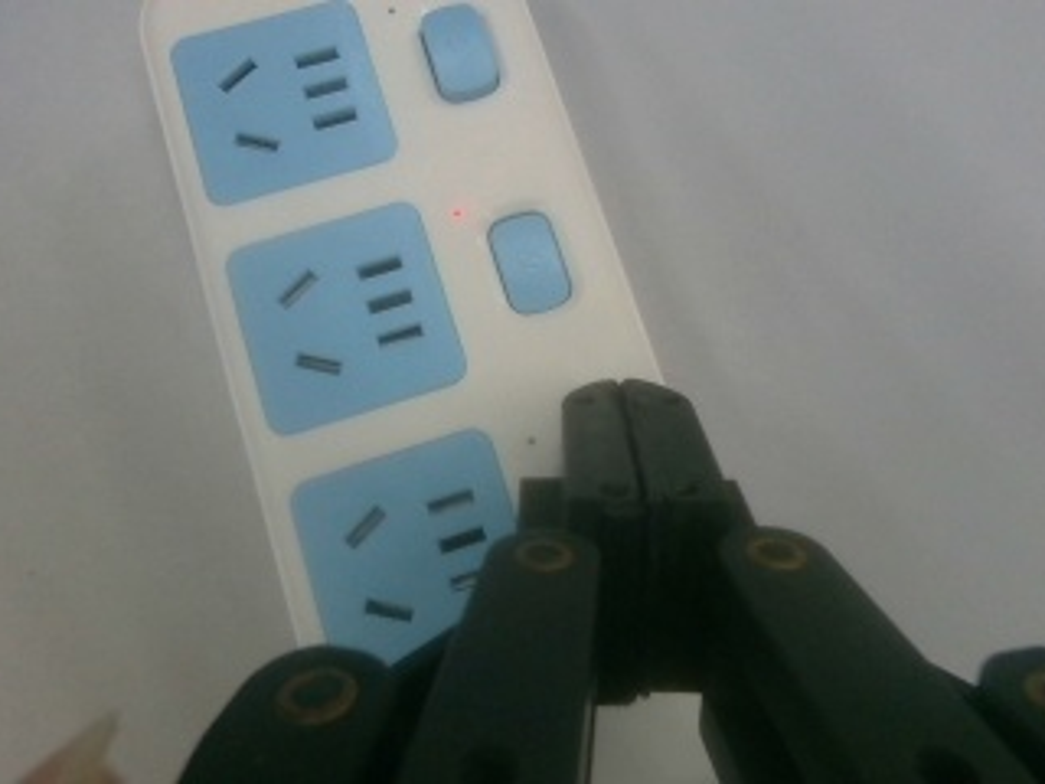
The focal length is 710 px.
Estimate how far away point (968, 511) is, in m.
0.153
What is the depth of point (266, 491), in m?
0.116
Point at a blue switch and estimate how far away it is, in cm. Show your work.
Pixel: (458, 47)
Edge pixels: (432, 62), (491, 43)
Size in the image = sqrt((491 - 432)**2 + (62 - 43)**2) = 62 px
Real size ~ 1.2 cm
Depth = focal length * real size / size in the image = 710 * 1.2 / 62 = 13.7 cm
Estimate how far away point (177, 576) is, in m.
0.141
